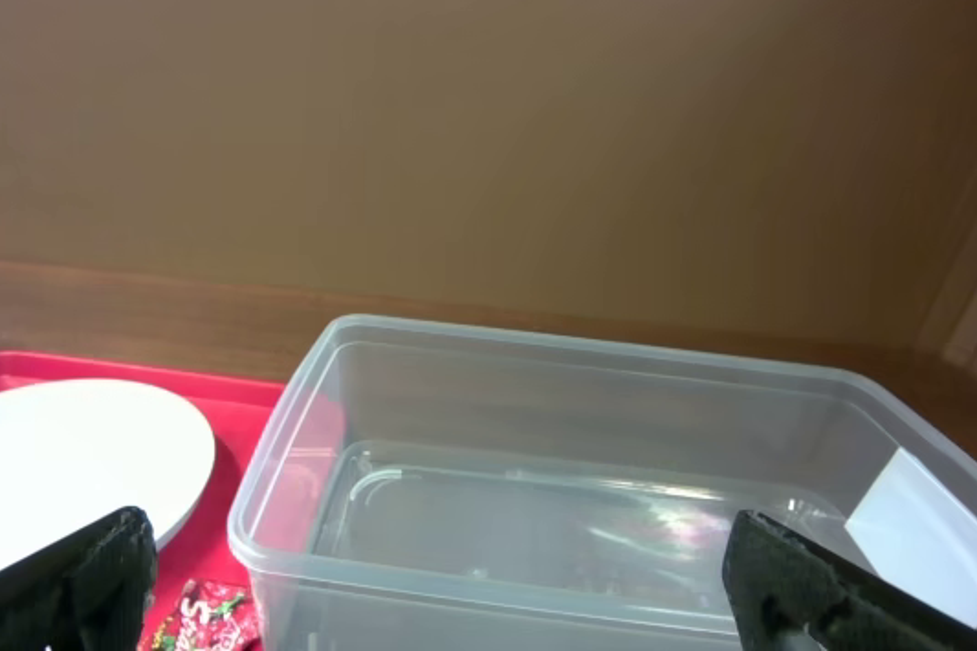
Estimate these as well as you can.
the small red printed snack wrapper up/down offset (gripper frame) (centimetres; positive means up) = -16.0
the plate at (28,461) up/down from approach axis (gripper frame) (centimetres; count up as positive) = -15.3
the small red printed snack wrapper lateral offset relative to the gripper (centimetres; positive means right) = -10.2
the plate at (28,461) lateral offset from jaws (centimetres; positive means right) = -24.8
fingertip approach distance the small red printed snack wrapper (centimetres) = 10.9
